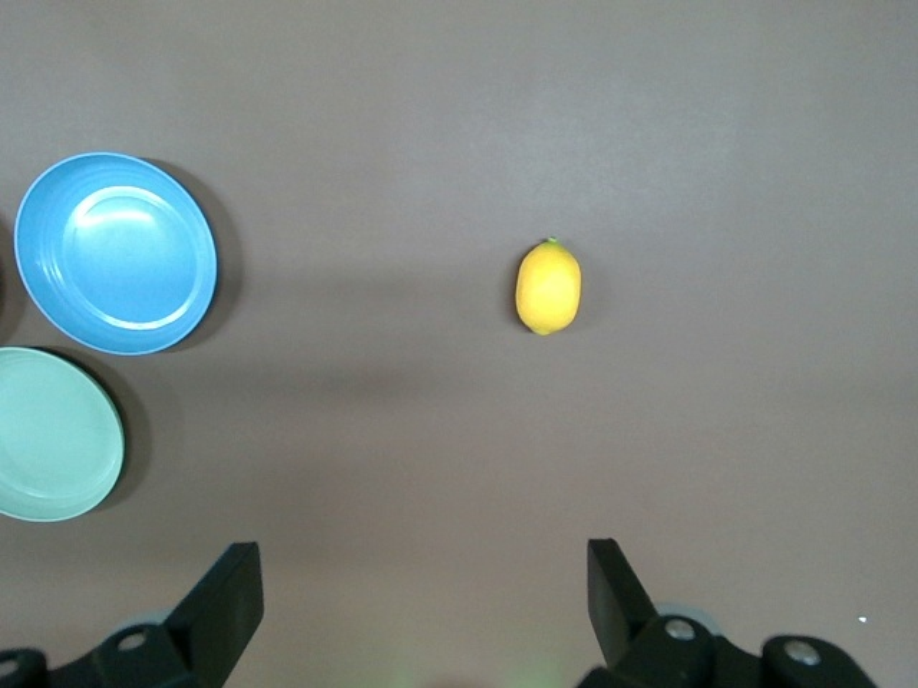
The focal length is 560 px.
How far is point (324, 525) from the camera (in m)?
0.63
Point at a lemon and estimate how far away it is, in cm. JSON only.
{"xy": [550, 268], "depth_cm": 51.2}
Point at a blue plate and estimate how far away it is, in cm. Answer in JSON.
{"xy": [116, 254], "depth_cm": 56.3}
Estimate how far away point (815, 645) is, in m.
0.10
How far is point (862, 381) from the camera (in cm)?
58.0
